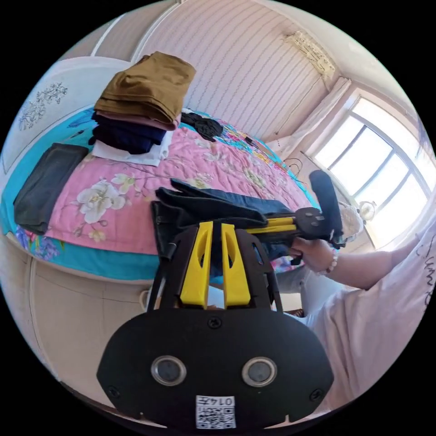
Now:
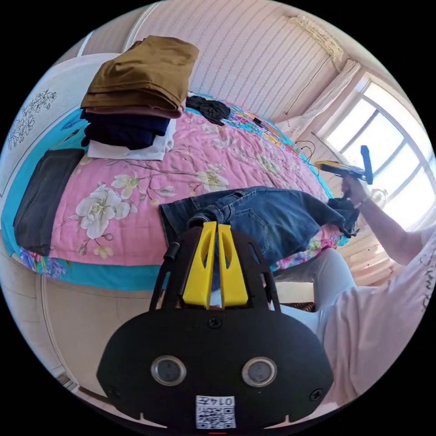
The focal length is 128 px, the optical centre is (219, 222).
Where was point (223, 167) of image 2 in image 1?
[211, 177]
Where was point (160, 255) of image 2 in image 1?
[147, 244]
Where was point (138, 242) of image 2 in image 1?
[128, 231]
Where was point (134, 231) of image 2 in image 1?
[127, 221]
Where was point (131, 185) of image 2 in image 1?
[128, 183]
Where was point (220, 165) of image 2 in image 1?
[208, 175]
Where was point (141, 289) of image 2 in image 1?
[127, 278]
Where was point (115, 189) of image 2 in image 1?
[114, 184]
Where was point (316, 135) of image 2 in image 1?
[305, 154]
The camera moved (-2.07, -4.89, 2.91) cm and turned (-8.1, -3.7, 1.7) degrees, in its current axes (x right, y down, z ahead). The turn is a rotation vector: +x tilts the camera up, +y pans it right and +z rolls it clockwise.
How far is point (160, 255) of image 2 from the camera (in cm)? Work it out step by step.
Same point in image 1: (147, 244)
Lens distortion: too large to triangulate
Depth ≈ 23.1 cm
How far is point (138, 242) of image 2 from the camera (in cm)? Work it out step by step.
Same point in image 1: (128, 231)
Lens distortion: too large to triangulate
Depth ≈ 21.6 cm
